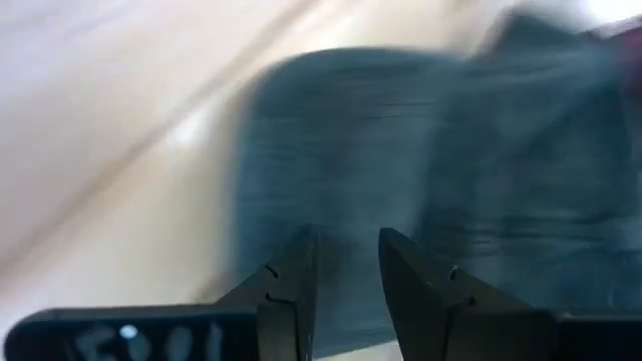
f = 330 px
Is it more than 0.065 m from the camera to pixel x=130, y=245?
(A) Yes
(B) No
A
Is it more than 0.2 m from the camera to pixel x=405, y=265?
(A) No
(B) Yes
A
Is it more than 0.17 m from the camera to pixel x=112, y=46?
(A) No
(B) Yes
A
